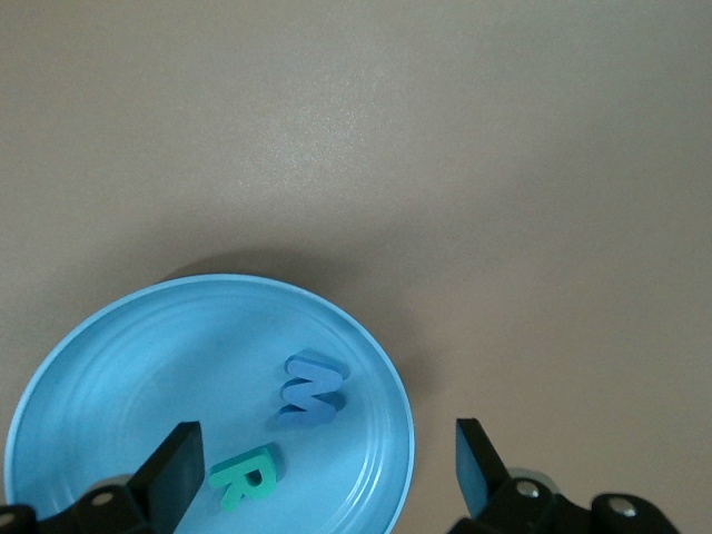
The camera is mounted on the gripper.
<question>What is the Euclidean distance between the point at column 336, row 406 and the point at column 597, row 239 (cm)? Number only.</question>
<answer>18.9</answer>
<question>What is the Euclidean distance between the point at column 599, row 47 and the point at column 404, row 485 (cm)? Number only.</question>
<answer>27.4</answer>
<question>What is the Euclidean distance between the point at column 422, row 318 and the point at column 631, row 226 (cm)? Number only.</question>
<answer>14.6</answer>
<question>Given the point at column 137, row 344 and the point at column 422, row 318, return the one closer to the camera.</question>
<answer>point at column 137, row 344</answer>
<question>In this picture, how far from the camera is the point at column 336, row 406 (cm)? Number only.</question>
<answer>24.4</answer>
